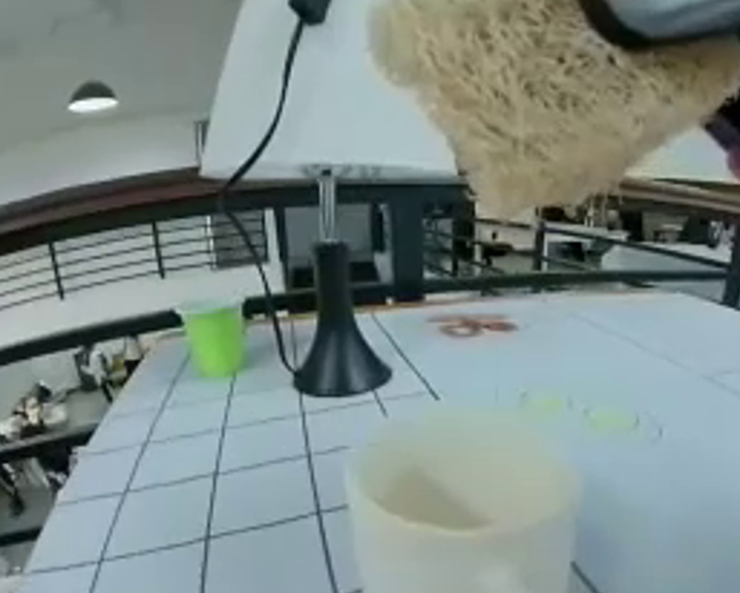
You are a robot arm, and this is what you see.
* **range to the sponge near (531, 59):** 9 centimeters.
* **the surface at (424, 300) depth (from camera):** 83 centimeters.
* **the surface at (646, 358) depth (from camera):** 44 centimeters.
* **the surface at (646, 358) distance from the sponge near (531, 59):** 47 centimeters.
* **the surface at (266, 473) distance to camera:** 30 centimeters.
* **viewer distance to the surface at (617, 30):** 9 centimeters.
